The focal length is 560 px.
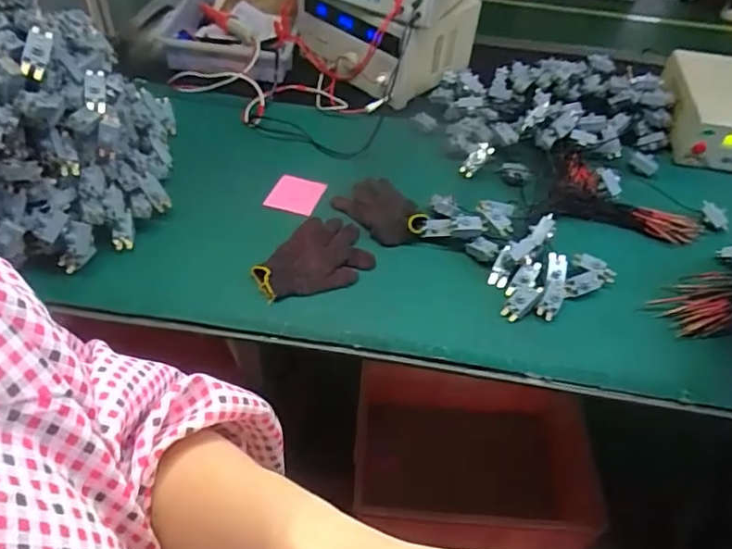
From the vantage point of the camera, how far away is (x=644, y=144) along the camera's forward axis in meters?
1.142

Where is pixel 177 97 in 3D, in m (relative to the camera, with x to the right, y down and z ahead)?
(-0.391, -0.368, 1.158)

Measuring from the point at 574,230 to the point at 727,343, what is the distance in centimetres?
28.5

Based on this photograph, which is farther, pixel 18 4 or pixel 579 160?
pixel 579 160

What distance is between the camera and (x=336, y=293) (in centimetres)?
83.1

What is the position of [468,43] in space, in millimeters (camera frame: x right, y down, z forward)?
(237, -534, 1294)

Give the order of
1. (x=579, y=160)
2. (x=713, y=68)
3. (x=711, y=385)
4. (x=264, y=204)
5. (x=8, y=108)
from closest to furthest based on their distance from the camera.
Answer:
(x=8, y=108)
(x=711, y=385)
(x=264, y=204)
(x=579, y=160)
(x=713, y=68)

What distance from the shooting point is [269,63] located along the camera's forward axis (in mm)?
1192

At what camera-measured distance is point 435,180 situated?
106.9cm

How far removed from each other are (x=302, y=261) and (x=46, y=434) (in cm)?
64.7

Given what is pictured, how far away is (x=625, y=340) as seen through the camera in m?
0.811

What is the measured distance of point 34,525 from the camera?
18.2 cm

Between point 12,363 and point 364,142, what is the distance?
995 millimetres

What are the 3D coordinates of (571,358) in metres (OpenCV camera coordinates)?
(0.288, 0.118, 0.781)

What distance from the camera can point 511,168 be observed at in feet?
3.452

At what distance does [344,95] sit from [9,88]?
66.0cm

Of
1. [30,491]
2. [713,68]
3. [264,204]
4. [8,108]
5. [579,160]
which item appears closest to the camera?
[30,491]

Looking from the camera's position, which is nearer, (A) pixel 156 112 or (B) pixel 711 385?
(B) pixel 711 385

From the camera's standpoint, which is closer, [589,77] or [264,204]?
[264,204]

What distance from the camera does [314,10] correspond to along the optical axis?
45.49 inches

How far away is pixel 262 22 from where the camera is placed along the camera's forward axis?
4.016 ft

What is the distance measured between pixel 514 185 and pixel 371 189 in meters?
0.269

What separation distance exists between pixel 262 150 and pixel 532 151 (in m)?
0.525
